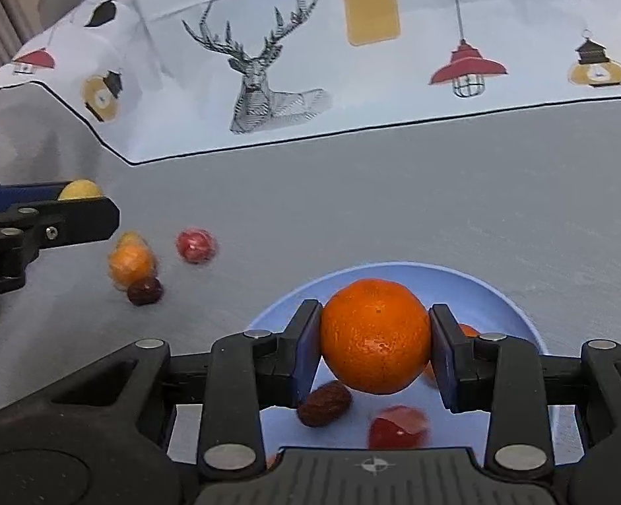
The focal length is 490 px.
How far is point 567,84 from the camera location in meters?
0.418

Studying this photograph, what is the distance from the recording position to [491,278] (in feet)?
1.033

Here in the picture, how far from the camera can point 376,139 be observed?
0.466 meters

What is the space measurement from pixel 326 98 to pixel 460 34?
0.543ft

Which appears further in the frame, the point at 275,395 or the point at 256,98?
the point at 256,98

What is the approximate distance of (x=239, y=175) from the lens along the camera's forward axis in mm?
501

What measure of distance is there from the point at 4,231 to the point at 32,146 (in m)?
0.411

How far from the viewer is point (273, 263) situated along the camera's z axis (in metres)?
0.399

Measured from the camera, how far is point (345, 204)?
41.7 cm

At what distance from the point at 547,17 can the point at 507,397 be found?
506 mm

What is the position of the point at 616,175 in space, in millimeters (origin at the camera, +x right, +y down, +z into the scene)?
(236, -55, 328)

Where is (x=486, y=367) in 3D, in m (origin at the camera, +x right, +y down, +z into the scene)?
(0.037, 0.025, 0.100)

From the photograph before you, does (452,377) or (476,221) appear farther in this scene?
(476,221)

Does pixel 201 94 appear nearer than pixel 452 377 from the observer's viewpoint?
No

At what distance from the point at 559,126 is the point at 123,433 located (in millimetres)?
429

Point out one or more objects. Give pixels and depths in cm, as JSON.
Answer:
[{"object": "bed", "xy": [579, 185], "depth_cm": 33.7}]

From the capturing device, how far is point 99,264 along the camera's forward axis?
0.473m

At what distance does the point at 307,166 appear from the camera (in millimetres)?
472
